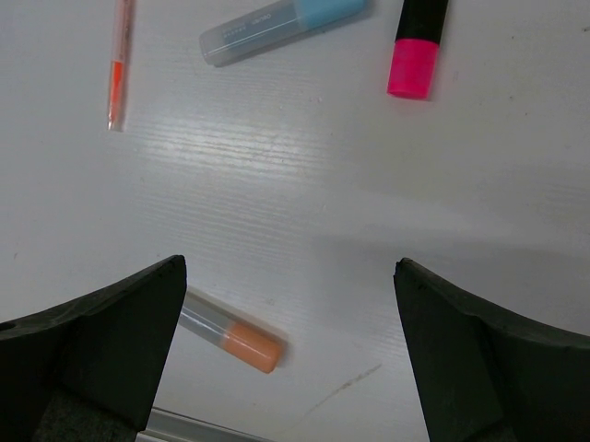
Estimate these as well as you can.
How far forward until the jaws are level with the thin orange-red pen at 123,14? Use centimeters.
21 centimeters

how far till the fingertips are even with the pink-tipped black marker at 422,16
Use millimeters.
155 millimeters

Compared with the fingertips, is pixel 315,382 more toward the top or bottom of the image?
bottom

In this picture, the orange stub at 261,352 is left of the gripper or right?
left

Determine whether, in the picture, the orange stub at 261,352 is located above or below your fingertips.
below

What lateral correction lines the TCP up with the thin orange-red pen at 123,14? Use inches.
left: 5 inches

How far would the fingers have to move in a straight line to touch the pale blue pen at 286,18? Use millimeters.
175 millimeters

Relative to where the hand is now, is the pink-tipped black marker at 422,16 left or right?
right

